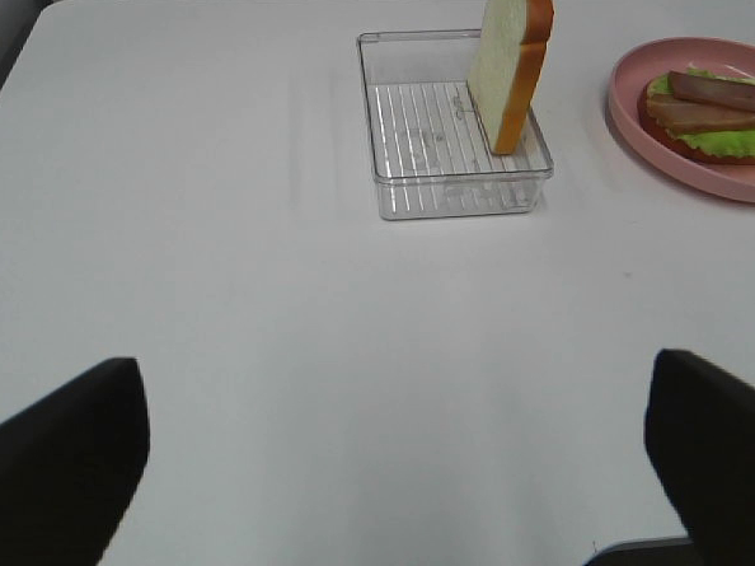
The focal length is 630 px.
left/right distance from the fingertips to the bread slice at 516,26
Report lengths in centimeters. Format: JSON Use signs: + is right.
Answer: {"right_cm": 9.4}
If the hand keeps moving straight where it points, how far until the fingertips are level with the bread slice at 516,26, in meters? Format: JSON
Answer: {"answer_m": 0.386}
